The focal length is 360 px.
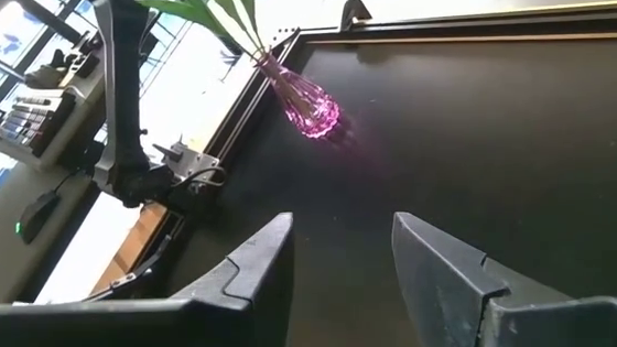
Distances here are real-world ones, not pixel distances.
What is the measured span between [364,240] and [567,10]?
1.123 feet

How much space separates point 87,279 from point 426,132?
2.336 feet

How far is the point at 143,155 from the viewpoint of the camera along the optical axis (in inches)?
21.81

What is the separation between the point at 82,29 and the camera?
1189mm

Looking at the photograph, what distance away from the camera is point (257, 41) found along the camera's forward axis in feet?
1.43

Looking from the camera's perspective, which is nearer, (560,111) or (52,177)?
(560,111)

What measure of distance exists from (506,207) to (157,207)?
59.1 cm

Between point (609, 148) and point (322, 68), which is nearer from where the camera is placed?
point (609, 148)

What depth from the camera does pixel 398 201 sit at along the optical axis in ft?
1.34

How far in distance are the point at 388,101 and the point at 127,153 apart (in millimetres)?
387

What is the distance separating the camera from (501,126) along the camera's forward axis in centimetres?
37.8

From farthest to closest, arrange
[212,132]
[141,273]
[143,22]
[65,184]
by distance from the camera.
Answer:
[65,184], [212,132], [141,273], [143,22]

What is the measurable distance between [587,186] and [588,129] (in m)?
0.06

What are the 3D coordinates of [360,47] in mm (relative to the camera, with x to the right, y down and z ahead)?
(86, -206, 581)

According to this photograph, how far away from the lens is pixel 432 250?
7.8 centimetres

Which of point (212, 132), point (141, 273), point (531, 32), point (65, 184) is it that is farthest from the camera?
point (65, 184)

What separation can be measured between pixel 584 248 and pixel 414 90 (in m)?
0.27

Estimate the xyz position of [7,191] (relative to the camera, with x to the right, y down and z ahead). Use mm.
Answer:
(-884, 51, 1061)

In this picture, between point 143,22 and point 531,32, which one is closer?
point 531,32

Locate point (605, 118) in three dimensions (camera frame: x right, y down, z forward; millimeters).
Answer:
(278, -51, 323)

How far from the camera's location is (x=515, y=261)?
0.31 meters

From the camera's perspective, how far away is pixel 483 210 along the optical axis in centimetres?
34.9

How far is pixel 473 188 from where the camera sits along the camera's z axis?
365 mm
